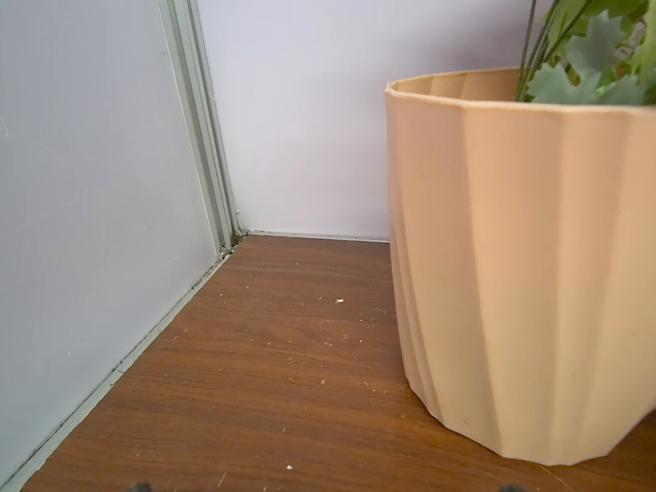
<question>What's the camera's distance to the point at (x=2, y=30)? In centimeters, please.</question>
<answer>25.6</answer>
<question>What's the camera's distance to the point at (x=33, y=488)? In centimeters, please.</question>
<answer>20.5</answer>
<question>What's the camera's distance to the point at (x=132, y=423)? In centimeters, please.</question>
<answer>24.1</answer>
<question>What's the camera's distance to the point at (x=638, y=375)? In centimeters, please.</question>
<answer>15.3</answer>
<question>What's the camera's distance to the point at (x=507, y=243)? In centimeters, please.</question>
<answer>14.1</answer>
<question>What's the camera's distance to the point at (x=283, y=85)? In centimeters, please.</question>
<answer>45.5</answer>
